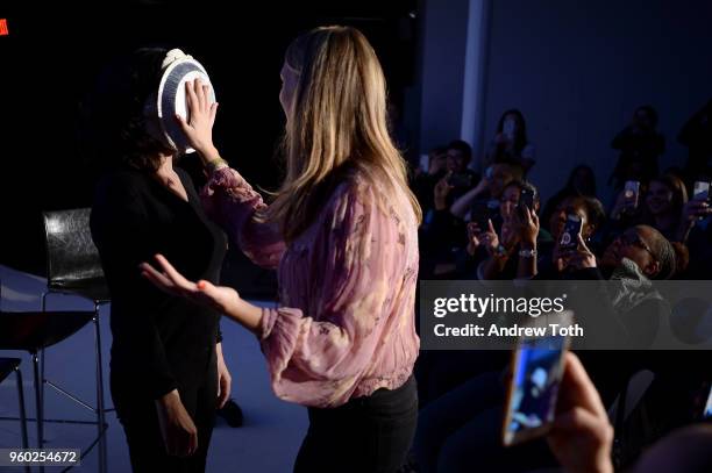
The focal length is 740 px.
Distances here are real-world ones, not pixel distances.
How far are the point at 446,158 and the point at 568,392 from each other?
13.0ft

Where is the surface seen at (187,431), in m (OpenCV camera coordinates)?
(-0.31, 0.36, 1.35)

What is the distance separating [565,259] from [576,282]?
219 millimetres

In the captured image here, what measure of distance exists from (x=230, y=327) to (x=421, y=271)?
123 centimetres

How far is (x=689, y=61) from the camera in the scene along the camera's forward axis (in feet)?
21.8

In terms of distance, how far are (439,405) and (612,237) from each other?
1.26 m

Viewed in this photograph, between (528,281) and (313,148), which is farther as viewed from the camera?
(528,281)

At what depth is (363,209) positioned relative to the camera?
111 cm

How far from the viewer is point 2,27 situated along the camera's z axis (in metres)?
5.69

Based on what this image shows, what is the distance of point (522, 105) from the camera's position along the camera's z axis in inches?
263

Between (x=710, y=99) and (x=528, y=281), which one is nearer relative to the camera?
(x=528, y=281)

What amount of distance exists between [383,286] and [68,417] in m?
2.19

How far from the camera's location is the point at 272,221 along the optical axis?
126 centimetres

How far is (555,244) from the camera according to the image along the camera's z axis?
3.04 meters

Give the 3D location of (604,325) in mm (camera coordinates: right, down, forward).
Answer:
(684, 247, 2037)

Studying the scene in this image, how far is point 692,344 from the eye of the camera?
207cm

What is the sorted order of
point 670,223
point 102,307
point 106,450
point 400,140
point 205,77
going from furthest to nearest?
point 400,140
point 102,307
point 670,223
point 106,450
point 205,77

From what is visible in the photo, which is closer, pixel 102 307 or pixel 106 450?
pixel 106 450

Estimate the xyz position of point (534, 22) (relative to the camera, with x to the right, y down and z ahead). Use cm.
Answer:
(160, -191, 661)

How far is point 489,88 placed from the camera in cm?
660

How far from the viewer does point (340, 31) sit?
1.20 m

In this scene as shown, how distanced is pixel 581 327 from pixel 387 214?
1.15 m

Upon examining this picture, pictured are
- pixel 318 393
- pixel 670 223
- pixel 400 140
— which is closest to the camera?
pixel 318 393
